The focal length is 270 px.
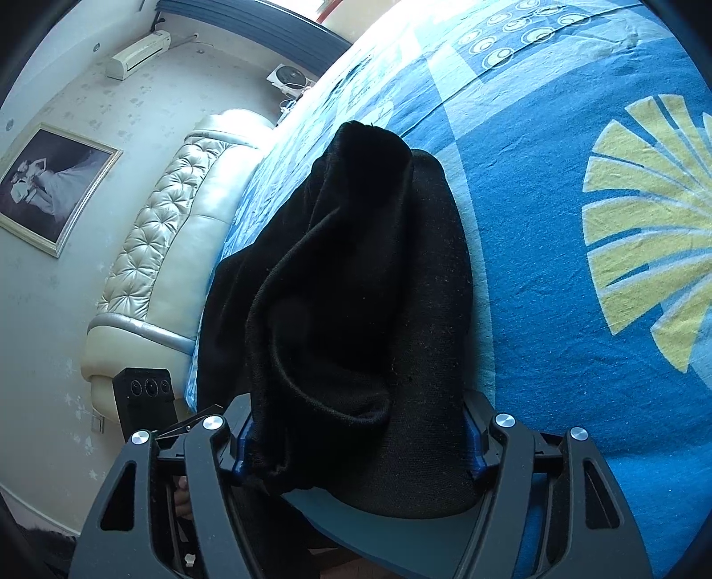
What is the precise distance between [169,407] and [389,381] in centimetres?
25.7

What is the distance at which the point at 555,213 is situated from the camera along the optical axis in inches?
3.22

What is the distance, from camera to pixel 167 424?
7.99 inches

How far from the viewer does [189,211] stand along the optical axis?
1.147 metres

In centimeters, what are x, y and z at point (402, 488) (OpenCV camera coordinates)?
(1.3, 6.1, 7.2)

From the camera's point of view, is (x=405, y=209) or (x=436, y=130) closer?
(x=405, y=209)

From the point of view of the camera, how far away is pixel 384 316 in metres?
0.100

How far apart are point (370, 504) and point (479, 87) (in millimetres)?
247

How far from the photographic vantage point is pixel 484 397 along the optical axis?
0.086 meters

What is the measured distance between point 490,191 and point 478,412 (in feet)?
0.322

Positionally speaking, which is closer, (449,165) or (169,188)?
(449,165)

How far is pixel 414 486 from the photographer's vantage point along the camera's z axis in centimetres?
7.0

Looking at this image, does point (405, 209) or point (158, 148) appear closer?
point (405, 209)

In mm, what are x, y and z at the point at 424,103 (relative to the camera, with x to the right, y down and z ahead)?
(58, -176, 192)

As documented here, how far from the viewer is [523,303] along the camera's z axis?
8.6 centimetres

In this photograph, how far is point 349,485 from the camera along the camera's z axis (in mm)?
84

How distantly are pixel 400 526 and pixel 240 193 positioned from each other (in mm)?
1535

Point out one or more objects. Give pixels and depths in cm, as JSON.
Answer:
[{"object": "bed sheet", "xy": [556, 223], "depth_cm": 8.1}, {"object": "padded cream headboard", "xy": [178, 232], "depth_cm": 109.5}, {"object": "pants", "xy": [356, 290], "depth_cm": 9.9}]
